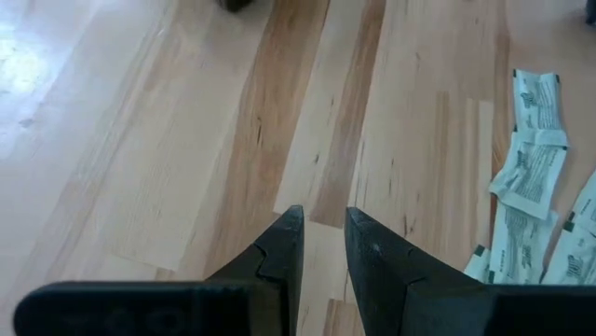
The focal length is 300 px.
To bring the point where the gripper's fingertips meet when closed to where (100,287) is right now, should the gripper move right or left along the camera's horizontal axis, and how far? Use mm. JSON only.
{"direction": "left", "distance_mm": 34}

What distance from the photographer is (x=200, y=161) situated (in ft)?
0.637

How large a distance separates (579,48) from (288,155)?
241 mm

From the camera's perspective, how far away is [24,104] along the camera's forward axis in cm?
20.7

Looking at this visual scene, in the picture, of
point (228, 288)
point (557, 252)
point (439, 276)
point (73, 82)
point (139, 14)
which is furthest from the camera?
point (139, 14)

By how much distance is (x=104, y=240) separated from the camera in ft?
0.579

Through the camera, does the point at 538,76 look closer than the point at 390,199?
No

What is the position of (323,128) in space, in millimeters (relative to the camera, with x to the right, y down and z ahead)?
(16, -29, 204)

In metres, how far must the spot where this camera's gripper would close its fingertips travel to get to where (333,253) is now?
0.073

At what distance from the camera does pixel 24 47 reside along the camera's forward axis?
224 mm

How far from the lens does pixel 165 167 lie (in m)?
0.192

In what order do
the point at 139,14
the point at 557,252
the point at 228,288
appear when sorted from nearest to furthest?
1. the point at 228,288
2. the point at 557,252
3. the point at 139,14

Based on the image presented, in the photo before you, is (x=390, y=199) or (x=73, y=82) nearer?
(x=390, y=199)

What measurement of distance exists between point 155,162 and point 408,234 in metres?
0.165

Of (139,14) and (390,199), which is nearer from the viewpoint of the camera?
(390,199)

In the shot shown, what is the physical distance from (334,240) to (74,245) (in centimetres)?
15.3

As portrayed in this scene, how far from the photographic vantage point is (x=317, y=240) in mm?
178

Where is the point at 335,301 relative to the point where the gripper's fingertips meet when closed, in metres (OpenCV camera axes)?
(0.010, 0.053, 0.058)

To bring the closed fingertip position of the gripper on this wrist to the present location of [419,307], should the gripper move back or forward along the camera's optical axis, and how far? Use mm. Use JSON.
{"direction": "back", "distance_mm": 53}

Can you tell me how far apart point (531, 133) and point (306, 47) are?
168 mm

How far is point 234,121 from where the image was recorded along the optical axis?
204 mm

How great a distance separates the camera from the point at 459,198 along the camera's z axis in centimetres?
18.8

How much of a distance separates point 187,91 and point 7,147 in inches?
4.75

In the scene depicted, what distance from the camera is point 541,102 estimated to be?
0.211 m

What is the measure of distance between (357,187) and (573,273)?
13.1 centimetres

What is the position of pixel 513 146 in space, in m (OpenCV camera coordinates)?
(0.142, -0.016, 0.199)

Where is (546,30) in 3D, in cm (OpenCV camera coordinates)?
(19.4, -11.1, 23.6)
